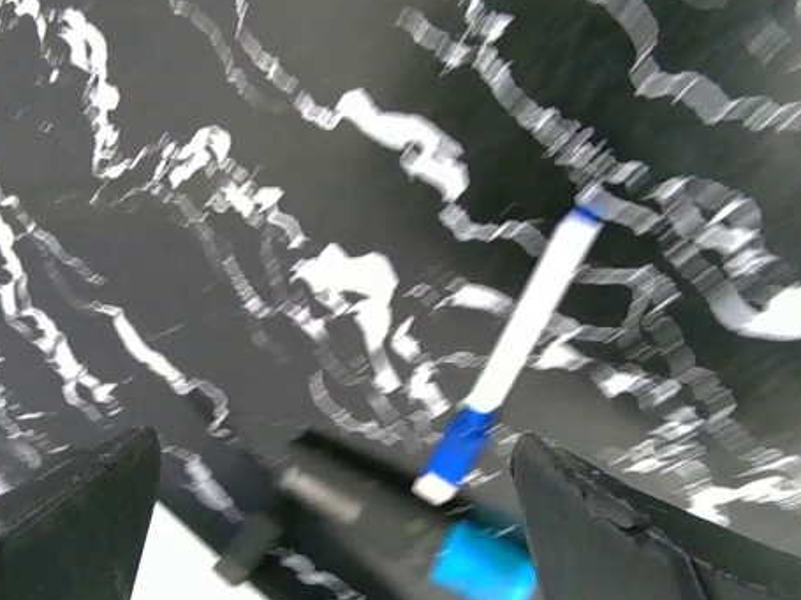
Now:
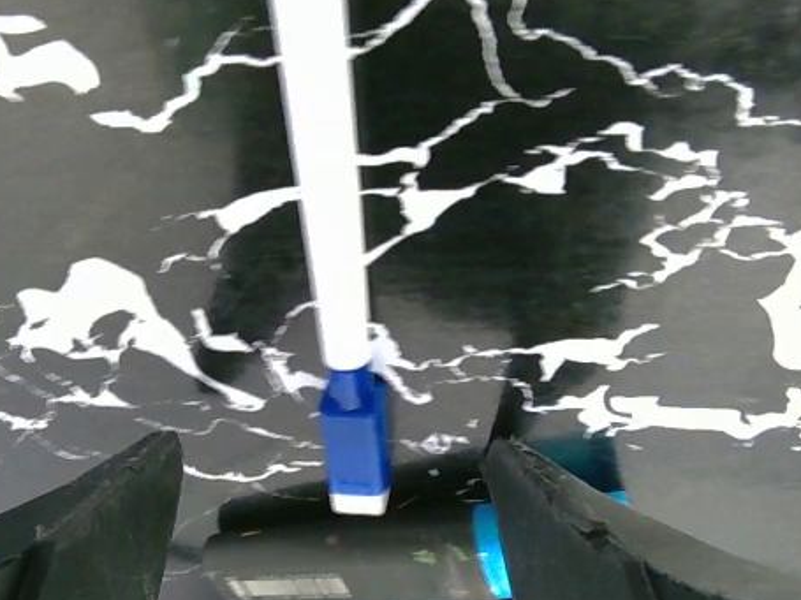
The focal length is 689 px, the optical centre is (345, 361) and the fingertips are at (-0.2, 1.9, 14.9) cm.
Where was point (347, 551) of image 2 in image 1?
[372, 496]
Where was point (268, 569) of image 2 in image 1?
[321, 475]
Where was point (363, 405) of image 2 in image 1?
[472, 435]
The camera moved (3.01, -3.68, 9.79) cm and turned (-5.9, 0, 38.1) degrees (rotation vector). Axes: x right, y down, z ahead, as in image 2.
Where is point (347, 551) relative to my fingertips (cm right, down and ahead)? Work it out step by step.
In image 1: (372, 496)
Lens distortion: small
With the camera's turn undone = (372, 496) rotated by (5.9, 0, -38.1) degrees = (426, 384)
Shift in y = 384 - 551 = -167 px
Pixels from centre = 384 - 361 = 23 px
Depth = (focal length * move down - pixels from centre * move ahead) / shift = (689 * (-3.68) - 23 * 9.79) / (-167) = (-2535.52 - 225.17) / (-167) = -2760.69 / (-167) = 16.5 cm
Right of the camera = (x - centre x) * depth / focal length = (347 - 345) * 16.5 / 689 = 0.0 cm
Down from the camera = (y - centre y) * depth / focal length = (551 - 361) * 16.5 / 689 = 4.6 cm
From the fingertips = (right, down, depth) - fingertips = (0.0, 4.6, 16.5) - (-0.2, 1.9, 14.9) = (0.2, 2.7, 1.6) cm
Between the fingers? no
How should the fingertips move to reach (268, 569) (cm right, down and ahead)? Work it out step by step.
In image 1: (321, 475)
Lens distortion: small
With the camera's turn undone = (321, 475) rotated by (5.9, 0, -38.1) degrees = (373, 399)
Shift in y = 399 - 569 = -170 px
Pixels from centre = 399 - 361 = 38 px
Depth = (focal length * move down - pixels from centre * move ahead) / shift = (689 * (-3.68) - 38 * 9.79) / (-170) = (-2535.52 - 372.02) / (-170) = -2907.54 / (-170) = 17.1 cm
Right of the camera = (x - centre x) * depth / focal length = (268 - 345) * 17.1 / 689 = -1.9 cm
Down from the camera = (y - centre y) * depth / focal length = (569 - 361) * 17.1 / 689 = 5.2 cm
From the fingertips = (right, down, depth) - fingertips = (-1.9, 5.2, 17.1) - (-0.2, 1.9, 14.9) = (-1.7, 3.3, 2.2) cm
Between the fingers? no
